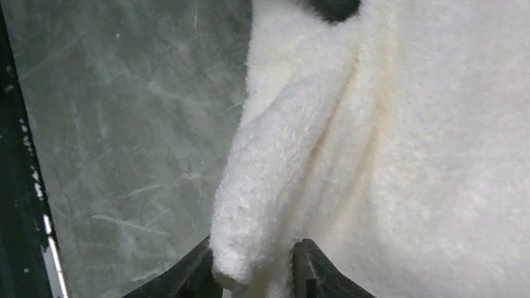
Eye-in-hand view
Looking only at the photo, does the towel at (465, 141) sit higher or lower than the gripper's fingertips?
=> Higher.
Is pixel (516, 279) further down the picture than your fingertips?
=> Yes.
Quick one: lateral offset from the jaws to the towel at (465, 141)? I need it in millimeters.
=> 67 millimeters to the right.
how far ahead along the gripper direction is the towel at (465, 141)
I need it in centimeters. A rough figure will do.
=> About 2 centimeters.
